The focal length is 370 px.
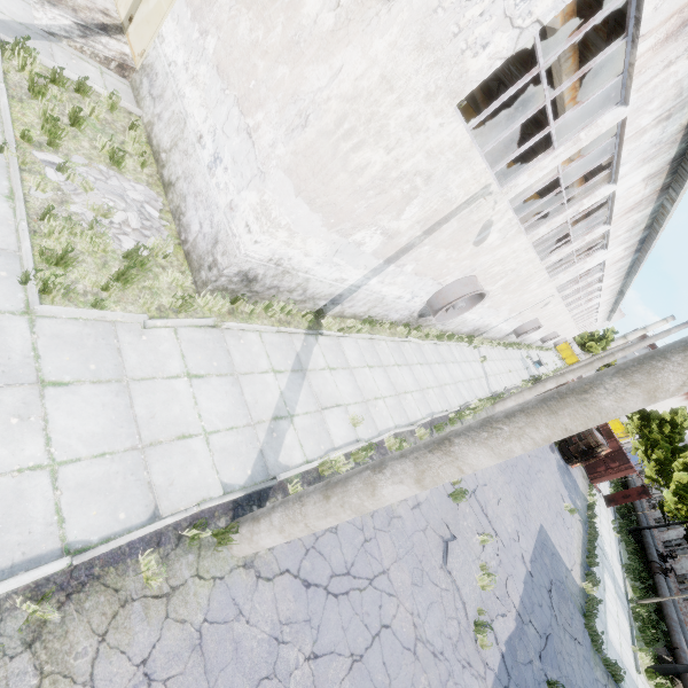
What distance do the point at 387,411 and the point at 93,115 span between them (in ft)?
32.1

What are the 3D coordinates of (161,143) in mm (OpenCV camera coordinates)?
(-4120, -4515, 8060)

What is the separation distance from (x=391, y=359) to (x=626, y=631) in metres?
17.2

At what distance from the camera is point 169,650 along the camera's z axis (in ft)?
13.6

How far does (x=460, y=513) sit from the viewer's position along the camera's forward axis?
10.7m

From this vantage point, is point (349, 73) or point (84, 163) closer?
point (349, 73)

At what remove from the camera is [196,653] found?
4.32 meters

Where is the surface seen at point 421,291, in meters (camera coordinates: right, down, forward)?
(2.56, -1.74, 12.16)

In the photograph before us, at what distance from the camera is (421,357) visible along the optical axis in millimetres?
14951

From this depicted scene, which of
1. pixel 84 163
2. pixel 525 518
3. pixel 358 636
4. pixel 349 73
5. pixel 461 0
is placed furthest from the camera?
pixel 525 518

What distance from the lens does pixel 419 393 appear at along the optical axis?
12924 mm

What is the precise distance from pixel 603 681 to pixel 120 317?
18.0m

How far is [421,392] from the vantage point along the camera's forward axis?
13129 millimetres

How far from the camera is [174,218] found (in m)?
7.67

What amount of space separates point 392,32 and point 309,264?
13.3 feet

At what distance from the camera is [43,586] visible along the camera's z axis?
3612 mm

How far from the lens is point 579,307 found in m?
33.3

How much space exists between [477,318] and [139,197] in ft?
54.4

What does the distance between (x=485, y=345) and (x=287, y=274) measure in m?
20.5

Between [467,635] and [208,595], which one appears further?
[467,635]

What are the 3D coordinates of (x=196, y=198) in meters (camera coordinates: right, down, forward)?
(-2.97, -2.93, 7.26)

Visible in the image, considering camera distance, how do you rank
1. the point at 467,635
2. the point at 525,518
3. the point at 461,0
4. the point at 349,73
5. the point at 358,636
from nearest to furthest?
1. the point at 461,0
2. the point at 349,73
3. the point at 358,636
4. the point at 467,635
5. the point at 525,518

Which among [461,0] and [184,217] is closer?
[461,0]
